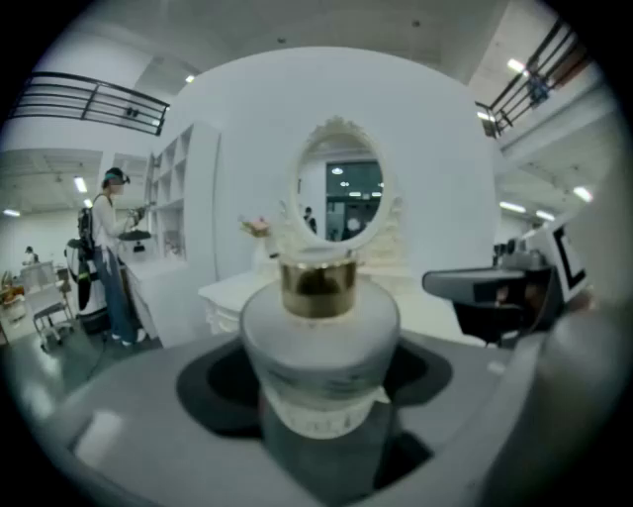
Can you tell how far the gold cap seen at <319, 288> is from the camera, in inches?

Looks like 2.8 inches.

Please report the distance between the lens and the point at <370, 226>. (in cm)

67.1 centimeters.

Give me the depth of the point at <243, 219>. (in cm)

76.8 centimeters or so.

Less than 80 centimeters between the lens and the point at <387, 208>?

Yes.

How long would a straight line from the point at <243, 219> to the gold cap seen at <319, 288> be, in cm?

It comes to 83.4 centimeters.

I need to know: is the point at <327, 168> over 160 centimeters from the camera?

No.

